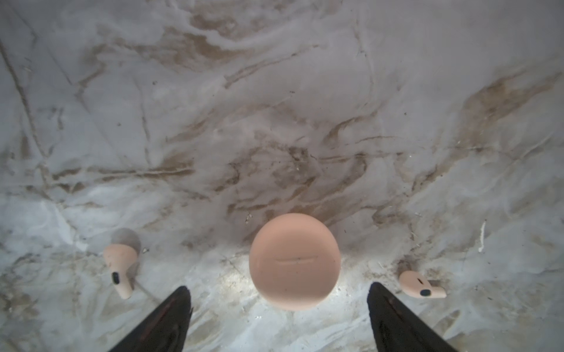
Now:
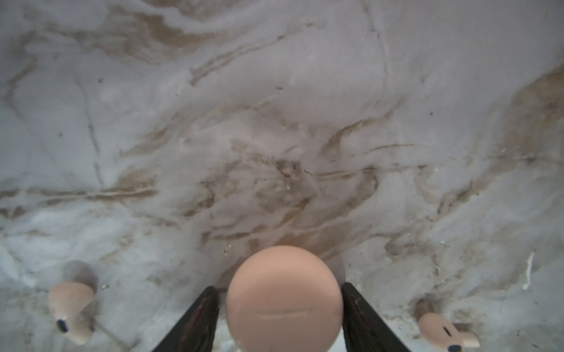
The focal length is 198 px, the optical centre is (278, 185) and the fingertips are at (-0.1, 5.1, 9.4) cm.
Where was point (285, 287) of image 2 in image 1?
[297, 241]
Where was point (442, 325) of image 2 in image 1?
[417, 277]
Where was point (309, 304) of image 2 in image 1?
[315, 253]
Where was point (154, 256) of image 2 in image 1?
[188, 224]
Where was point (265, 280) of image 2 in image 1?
[282, 235]
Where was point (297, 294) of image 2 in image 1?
[306, 246]
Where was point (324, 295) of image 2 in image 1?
[327, 247]
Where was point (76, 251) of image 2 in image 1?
[124, 220]
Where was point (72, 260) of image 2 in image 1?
[120, 227]
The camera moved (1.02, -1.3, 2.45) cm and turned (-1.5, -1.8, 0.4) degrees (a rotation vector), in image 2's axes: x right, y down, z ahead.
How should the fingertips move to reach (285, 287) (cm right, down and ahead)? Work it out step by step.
Same point in image 1: (297, 241)
Lens distortion: small
Corrected for the turn = (297, 241) rotated by (1.5, 1.8, -0.4) degrees = (304, 235)
Parallax in y = 235 - 287 = -52 px
Pixels from centre = 235 - 185 = 50 px
Depth = (focal length * move down - pixels from centre * move ahead) / parallax = (198 * (-1.3) - 50 * 2.45) / (-52) = (-257.4 - 122.5) / (-52) = -379.9 / (-52) = 7.3 cm
Right of the camera: about 0.3 cm
Down from the camera: about 3.5 cm
Offset = (right, down, depth) - fingertips = (0.3, 3.5, 7.3) - (-0.1, 5.1, 9.4) = (0.4, -1.6, -2.1) cm
Would the fingertips close on that exact spot? no
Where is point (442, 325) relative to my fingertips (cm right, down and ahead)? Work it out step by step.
Same point in image 1: (417, 277)
Lens distortion: small
Corrected for the turn = (417, 277) rotated by (1.5, 1.8, -0.4) degrees = (425, 272)
Parallax in y = 272 - 325 = -53 px
Pixels from centre = 272 - 185 = 87 px
Depth = (focal length * move down - pixels from centre * move ahead) / parallax = (198 * (-1.3) - 87 * 2.45) / (-53) = (-257.4 - 213.15) / (-53) = -470.55 / (-53) = 8.9 cm
Right of the camera: about 7.4 cm
Down from the camera: about 5.8 cm
Offset = (right, down, depth) - fingertips = (7.4, 5.8, 8.9) - (-0.1, 5.1, 9.4) = (7.5, 0.7, -0.5) cm
Would the fingertips close on that exact spot? no
